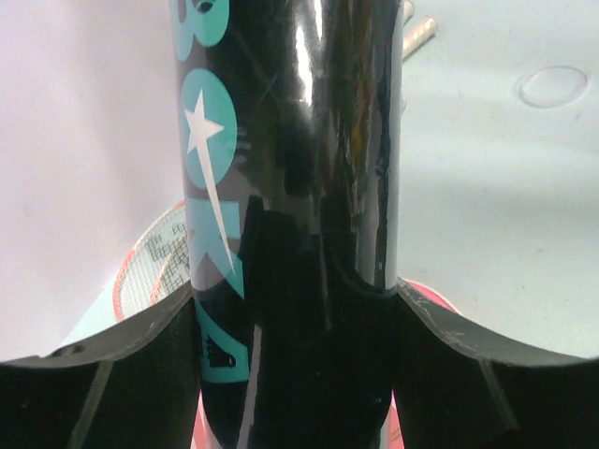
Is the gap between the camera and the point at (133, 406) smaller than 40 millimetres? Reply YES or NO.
NO
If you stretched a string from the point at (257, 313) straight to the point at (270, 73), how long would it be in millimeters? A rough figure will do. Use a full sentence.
Taking depth into account, the point at (257, 313) and the point at (270, 73) are 59 millimetres apart.
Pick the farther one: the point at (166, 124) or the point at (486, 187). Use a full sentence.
Given the point at (166, 124) and the point at (486, 187), the farther one from the lens is the point at (166, 124).
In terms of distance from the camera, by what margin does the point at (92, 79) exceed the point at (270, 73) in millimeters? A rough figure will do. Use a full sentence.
With the point at (270, 73) set to zero depth, the point at (92, 79) sits at 450 millimetres.
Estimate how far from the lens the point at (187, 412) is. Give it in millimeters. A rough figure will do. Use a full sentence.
The camera sees the point at (187, 412) at a depth of 102 millimetres.
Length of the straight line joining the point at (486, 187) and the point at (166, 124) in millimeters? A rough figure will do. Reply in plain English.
Straight-line distance, the point at (486, 187) to the point at (166, 124): 513 millimetres.
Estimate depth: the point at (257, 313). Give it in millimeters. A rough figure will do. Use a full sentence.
The camera sees the point at (257, 313) at a depth of 95 millimetres.
